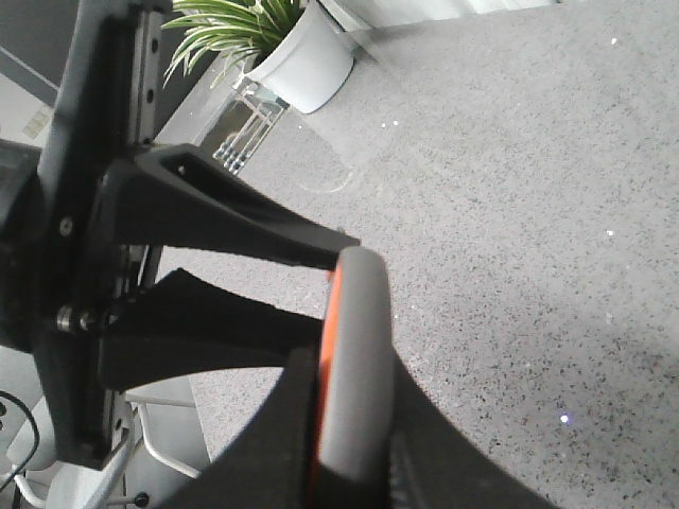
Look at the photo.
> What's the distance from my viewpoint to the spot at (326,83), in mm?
I'd say 882 mm.
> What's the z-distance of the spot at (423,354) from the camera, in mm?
Estimated at 418 mm.
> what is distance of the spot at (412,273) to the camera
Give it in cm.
Roughly 48.5 cm from the viewpoint.
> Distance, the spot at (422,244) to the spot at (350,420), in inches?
About 16.8 in.
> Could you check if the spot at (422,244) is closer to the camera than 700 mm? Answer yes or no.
Yes
